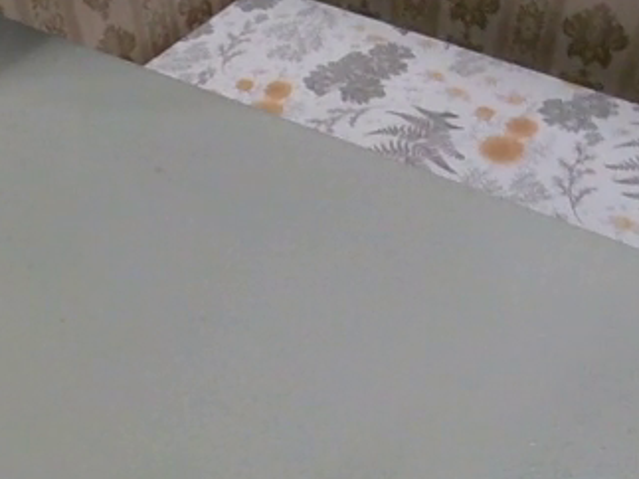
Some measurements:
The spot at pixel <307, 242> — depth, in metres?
around 0.198 m
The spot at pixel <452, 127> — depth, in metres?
around 0.791 m
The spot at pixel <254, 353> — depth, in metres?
around 0.174 m
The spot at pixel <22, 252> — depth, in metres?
around 0.197 m
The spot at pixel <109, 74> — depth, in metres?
around 0.252 m
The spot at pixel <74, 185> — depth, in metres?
around 0.215 m
